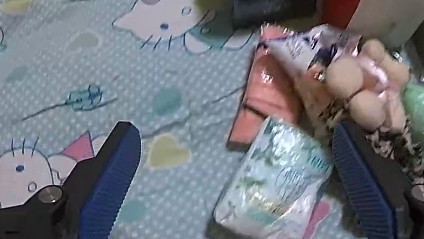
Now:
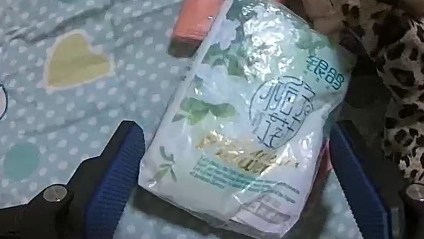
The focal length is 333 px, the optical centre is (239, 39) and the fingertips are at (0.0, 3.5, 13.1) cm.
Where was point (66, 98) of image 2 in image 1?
[163, 174]
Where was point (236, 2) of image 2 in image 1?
[269, 124]
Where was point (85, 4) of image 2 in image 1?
[172, 117]
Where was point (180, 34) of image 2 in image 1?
[233, 139]
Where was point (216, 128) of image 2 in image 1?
[258, 192]
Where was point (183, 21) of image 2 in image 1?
[235, 130]
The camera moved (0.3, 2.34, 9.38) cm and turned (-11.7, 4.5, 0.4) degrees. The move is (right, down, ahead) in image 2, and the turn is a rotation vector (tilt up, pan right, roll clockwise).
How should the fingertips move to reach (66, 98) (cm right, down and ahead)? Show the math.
In image 1: (163, 174)
Lens distortion: too large to triangulate
Estimated depth ≈ 11.8 cm
Right of the camera ≈ -6.8 cm
Down from the camera ≈ 2.4 cm
Offset = (right, down, depth) - fingertips = (-6.8, 2.4, 11.8) - (0.0, 3.5, 13.1) = (-6.8, -1.1, -1.3) cm
Between the fingers? no
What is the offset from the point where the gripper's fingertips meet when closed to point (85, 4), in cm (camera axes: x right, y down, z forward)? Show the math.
In image 1: (172, 117)
Lens distortion: too large to triangulate
Estimated depth ≈ 13.4 cm
Right of the camera ≈ -6.7 cm
Down from the camera ≈ -1.5 cm
Offset = (right, down, depth) - fingertips = (-6.7, -1.5, 13.4) - (0.0, 3.5, 13.1) = (-6.7, -5.0, 0.3) cm
Between the fingers? no
